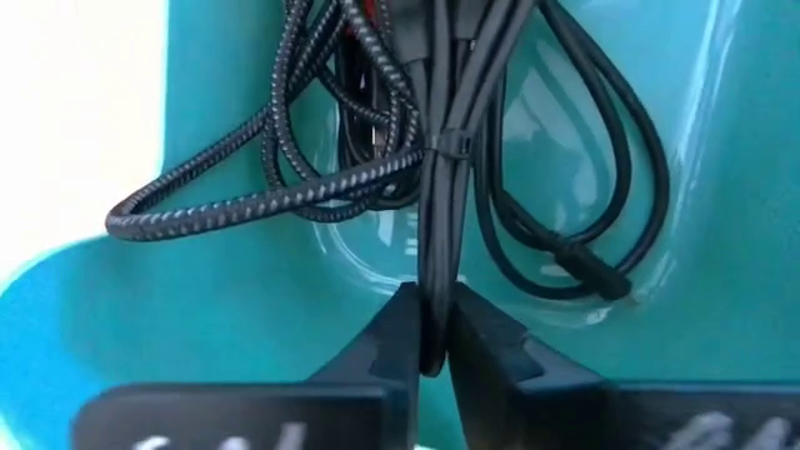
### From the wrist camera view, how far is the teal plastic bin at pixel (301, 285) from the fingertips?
6.7 centimetres

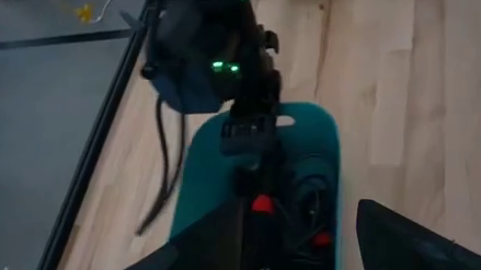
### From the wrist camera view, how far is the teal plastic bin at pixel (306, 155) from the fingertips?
32.1 centimetres

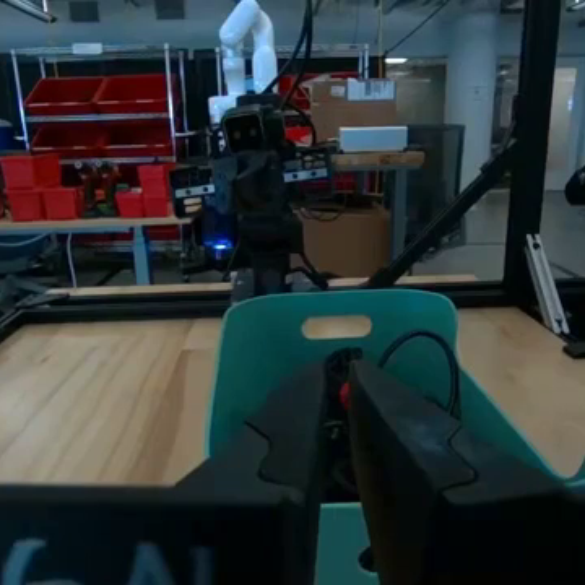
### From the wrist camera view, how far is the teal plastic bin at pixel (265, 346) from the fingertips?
34.7 centimetres

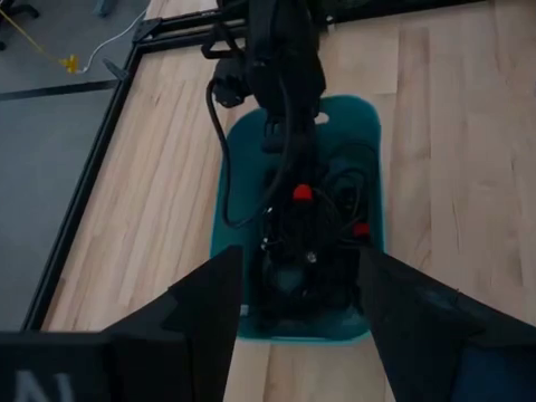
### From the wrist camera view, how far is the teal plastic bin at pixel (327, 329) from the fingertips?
31.3 centimetres

